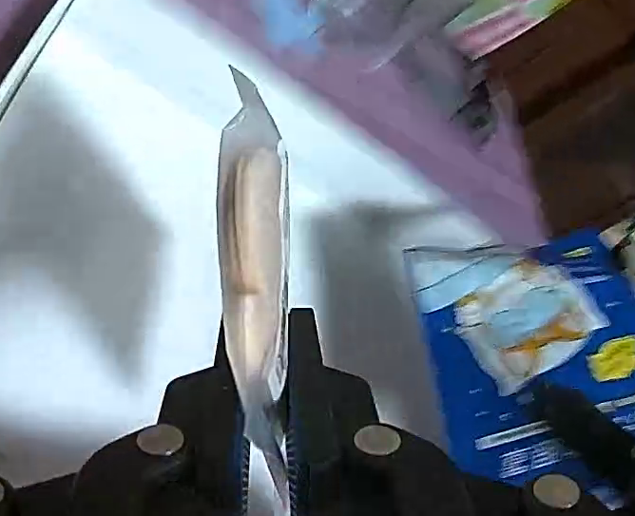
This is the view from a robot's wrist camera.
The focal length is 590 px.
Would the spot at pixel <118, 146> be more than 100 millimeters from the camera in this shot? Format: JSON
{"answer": true}
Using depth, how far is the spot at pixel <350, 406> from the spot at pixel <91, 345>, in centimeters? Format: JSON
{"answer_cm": 12.0}
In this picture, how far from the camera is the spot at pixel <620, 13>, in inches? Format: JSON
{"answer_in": 20.9}
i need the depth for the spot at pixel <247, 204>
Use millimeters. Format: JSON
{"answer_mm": 94}
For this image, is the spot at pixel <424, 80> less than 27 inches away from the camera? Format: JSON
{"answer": true}
